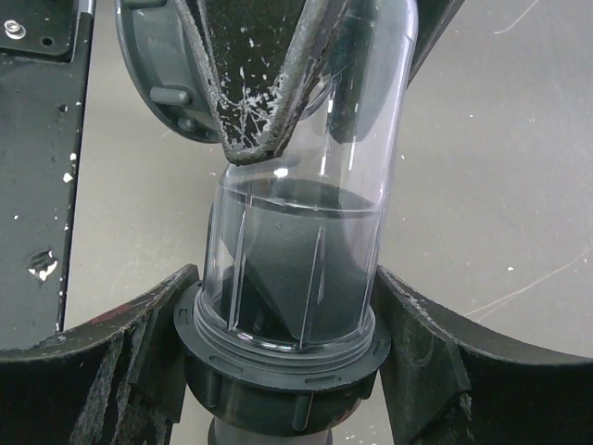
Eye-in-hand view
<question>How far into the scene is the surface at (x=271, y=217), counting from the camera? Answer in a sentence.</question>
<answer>In this image, the depth of the surface at (x=271, y=217) is roughly 89 mm.</answer>
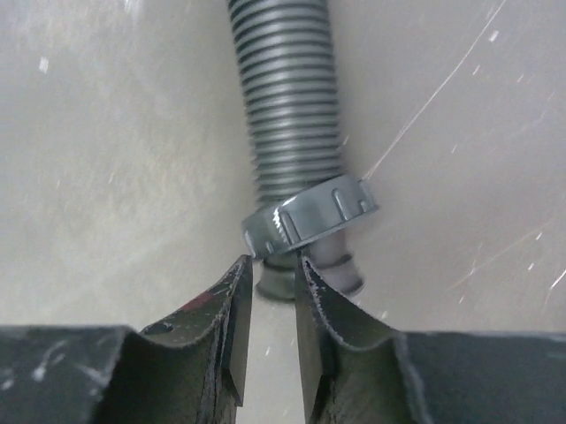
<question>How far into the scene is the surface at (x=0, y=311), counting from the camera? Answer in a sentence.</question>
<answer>In this image, the depth of the surface at (x=0, y=311) is roughly 192 mm.</answer>
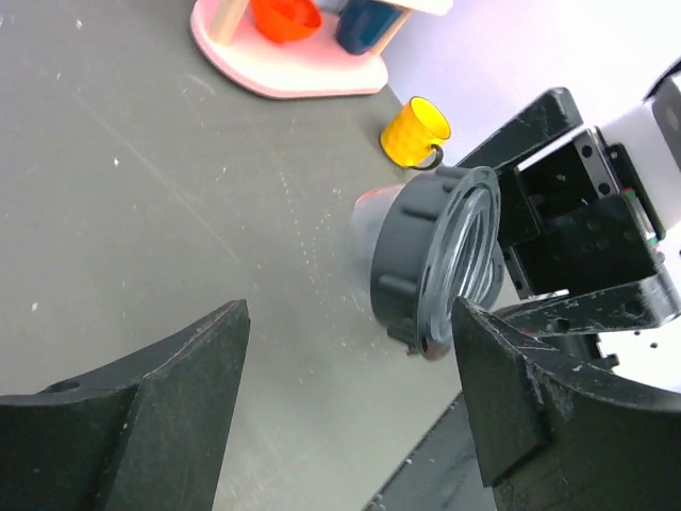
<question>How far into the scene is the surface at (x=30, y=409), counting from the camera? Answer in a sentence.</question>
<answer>In this image, the depth of the surface at (x=30, y=409) is roughly 49 mm.</answer>
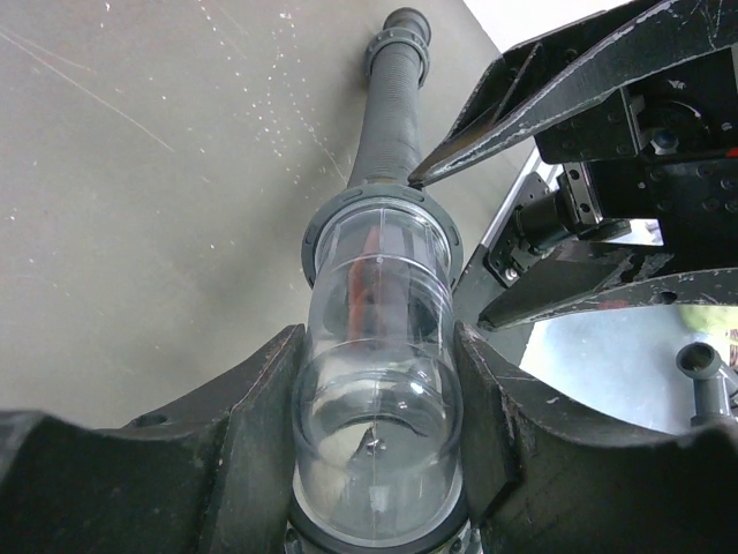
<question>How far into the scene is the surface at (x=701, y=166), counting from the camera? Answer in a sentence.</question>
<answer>In this image, the depth of the surface at (x=701, y=166) is roughly 177 mm.</answer>
